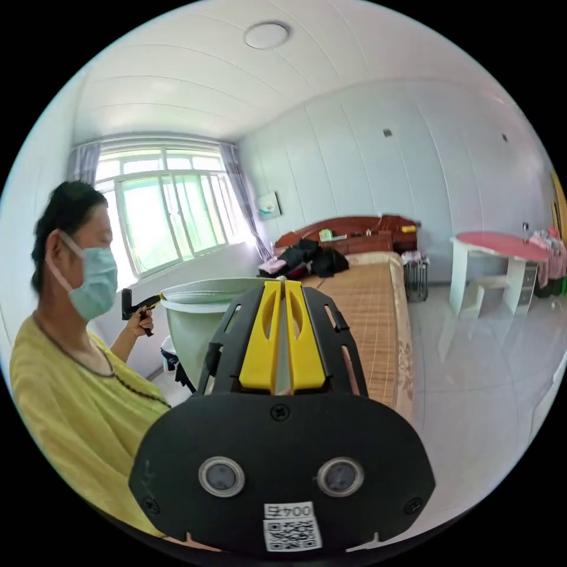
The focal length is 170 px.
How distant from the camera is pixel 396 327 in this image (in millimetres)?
818

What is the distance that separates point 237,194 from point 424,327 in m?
3.69

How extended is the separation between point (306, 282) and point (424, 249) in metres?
1.86

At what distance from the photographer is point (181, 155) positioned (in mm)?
2169

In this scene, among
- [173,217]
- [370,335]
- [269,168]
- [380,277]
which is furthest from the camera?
[269,168]

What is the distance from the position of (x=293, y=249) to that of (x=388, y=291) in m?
1.40

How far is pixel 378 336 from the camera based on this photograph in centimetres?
80.4

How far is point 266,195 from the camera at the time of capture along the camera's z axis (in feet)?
9.64

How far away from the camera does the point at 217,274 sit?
8.744 ft

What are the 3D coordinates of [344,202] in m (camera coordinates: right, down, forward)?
(0.947, -1.322, 2.285)

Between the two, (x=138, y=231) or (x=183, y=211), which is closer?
(x=138, y=231)

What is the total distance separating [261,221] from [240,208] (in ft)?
1.66

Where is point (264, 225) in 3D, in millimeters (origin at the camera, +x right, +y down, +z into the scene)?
(-380, -1271, 3242)

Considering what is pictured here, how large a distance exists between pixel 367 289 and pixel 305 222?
6.133 ft

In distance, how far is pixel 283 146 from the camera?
2347 millimetres

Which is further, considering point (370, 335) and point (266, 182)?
point (266, 182)

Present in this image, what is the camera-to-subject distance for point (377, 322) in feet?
3.01

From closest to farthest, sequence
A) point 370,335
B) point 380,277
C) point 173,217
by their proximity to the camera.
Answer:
point 370,335, point 380,277, point 173,217

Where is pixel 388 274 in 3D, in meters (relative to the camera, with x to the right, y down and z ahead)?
(1.079, -0.132, 1.515)

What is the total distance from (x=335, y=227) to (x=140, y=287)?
116.56 inches

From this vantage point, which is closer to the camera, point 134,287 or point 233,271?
point 134,287

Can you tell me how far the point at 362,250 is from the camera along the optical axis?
2.17 m

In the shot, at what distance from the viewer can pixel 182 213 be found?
90.07 inches
